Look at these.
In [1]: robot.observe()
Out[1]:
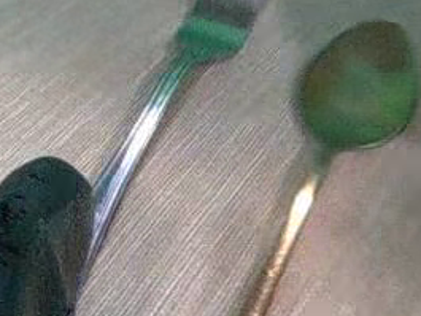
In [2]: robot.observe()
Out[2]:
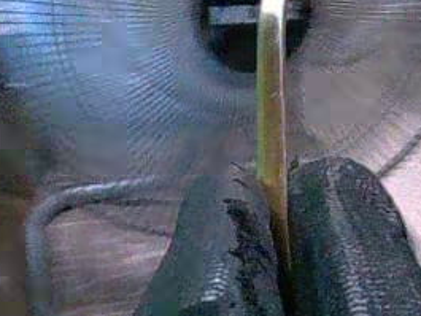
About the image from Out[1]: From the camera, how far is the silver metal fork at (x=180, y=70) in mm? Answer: 234 mm.
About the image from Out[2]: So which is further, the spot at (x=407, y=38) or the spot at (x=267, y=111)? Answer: The farther one is the spot at (x=407, y=38).
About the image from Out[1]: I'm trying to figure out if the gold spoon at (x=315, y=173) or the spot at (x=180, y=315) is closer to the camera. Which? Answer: The spot at (x=180, y=315) is the nearer one.
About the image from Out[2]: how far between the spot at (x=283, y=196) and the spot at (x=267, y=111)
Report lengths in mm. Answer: Looks like 19 mm.
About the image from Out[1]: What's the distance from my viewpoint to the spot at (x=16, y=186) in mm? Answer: Around 88 mm.
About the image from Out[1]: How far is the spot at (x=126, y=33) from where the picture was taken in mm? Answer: The camera is 247 mm from the spot at (x=126, y=33).
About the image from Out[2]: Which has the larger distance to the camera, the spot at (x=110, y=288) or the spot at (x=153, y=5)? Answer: The spot at (x=110, y=288).
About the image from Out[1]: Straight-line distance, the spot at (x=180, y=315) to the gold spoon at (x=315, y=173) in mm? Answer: About 65 mm, straight-line.
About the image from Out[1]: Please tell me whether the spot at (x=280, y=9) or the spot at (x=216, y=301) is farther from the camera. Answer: The spot at (x=280, y=9) lies farther out.
